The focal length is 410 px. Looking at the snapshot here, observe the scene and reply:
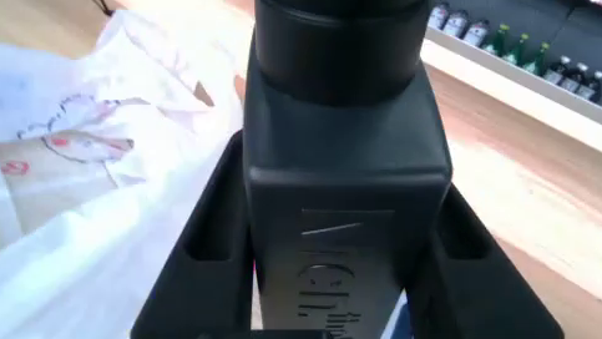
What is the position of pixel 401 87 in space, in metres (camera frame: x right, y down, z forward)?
(0.018, -0.015, 0.074)

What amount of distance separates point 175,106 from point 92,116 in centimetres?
6.9

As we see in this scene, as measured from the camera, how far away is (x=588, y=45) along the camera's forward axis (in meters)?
1.56

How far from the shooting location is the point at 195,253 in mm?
83

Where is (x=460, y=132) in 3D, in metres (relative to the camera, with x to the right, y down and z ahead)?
(0.183, -0.042, 0.469)

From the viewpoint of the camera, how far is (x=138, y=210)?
7.08 inches

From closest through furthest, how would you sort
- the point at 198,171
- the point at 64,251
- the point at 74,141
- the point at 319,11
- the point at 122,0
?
the point at 319,11
the point at 64,251
the point at 198,171
the point at 74,141
the point at 122,0

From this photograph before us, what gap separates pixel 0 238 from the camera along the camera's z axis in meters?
0.23

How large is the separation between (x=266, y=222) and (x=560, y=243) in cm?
48.5

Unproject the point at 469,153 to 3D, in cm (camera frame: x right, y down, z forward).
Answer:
(19.4, -1.8, 47.2)

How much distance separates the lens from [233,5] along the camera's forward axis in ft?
1.85

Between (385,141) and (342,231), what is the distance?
19 millimetres

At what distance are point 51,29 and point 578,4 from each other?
178.3 cm

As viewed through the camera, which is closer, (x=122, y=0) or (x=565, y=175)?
(x=565, y=175)

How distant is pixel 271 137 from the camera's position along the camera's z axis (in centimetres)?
6.9

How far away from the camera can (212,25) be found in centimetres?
59.0

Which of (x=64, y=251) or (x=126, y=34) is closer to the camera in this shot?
(x=64, y=251)

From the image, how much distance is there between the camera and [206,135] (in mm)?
306

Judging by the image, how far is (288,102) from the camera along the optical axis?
7.3 centimetres

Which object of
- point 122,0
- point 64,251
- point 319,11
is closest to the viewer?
point 319,11

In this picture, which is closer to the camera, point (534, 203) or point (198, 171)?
point (198, 171)

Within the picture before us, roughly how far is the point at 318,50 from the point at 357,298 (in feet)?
0.20

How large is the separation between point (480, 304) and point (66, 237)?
14.5cm
